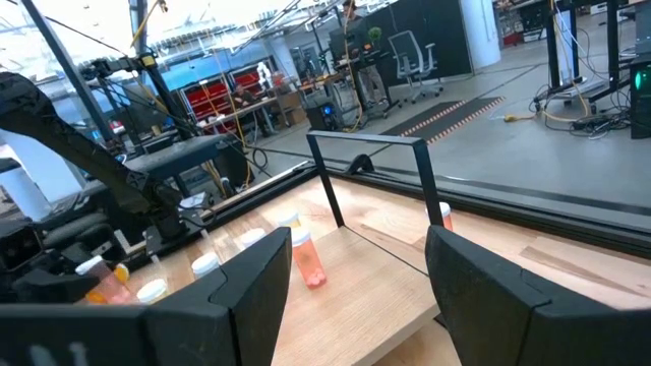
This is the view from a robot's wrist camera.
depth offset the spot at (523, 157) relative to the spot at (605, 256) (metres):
1.90
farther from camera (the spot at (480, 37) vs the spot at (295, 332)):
spot at (480, 37)
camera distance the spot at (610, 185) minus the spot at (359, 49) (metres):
-2.63
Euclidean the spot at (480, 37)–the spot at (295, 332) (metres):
4.88
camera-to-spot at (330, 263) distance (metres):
0.41
